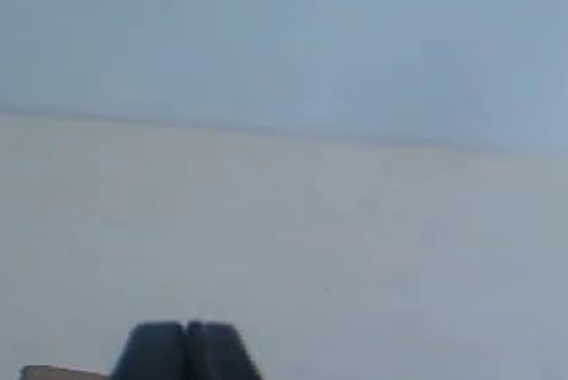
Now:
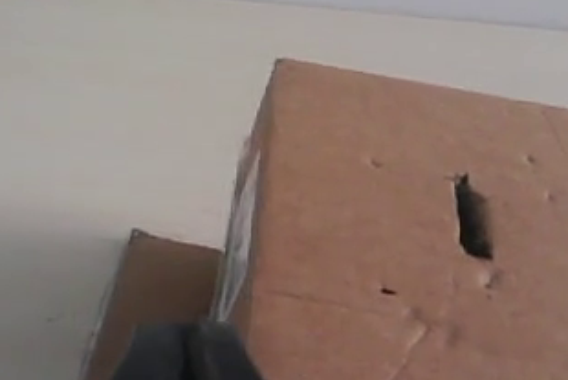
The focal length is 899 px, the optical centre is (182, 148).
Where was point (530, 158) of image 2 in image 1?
out of view
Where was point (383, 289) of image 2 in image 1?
out of view
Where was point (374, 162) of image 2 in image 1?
out of view
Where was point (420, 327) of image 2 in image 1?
out of view
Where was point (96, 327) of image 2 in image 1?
out of view
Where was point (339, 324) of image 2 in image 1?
out of view
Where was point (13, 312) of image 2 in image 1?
out of view
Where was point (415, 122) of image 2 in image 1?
out of view
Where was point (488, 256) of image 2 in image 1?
out of view
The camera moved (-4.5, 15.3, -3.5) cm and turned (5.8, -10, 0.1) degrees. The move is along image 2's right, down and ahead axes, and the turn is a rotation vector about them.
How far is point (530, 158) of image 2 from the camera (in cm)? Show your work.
In image 1: out of view, so can't triangulate
Depth: about 32.7 cm
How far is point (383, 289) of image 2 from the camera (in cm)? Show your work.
In image 1: out of view, so can't triangulate
Depth: about 25.6 cm
